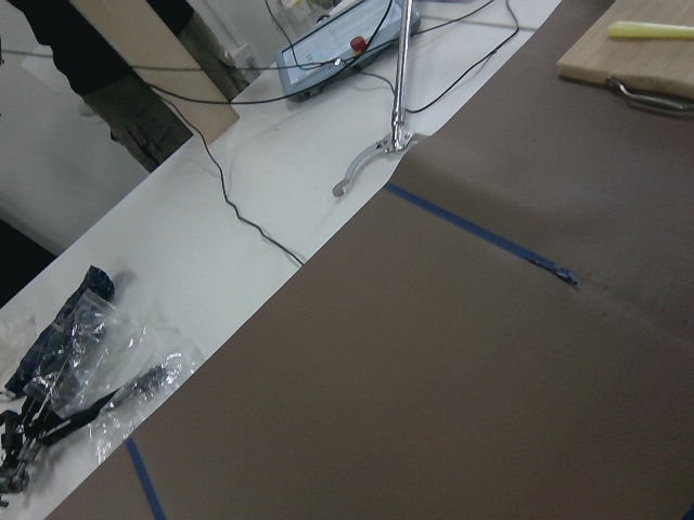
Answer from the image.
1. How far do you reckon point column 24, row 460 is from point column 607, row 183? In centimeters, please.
~75.1 cm
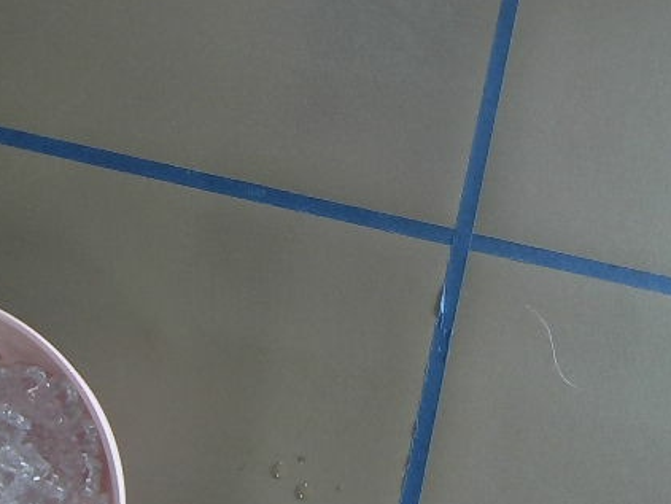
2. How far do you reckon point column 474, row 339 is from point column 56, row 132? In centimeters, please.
~26.6 cm
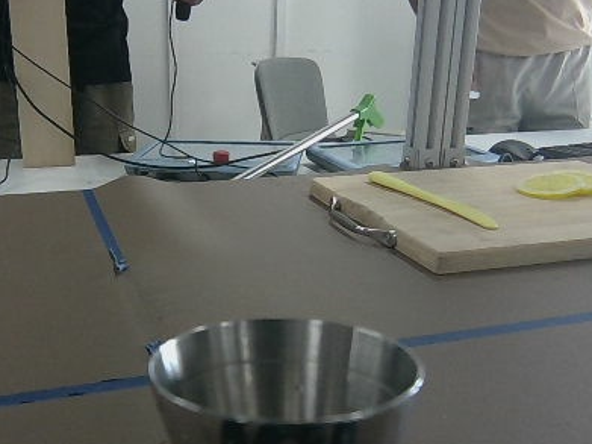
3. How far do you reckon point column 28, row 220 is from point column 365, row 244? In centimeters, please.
~29.5 cm
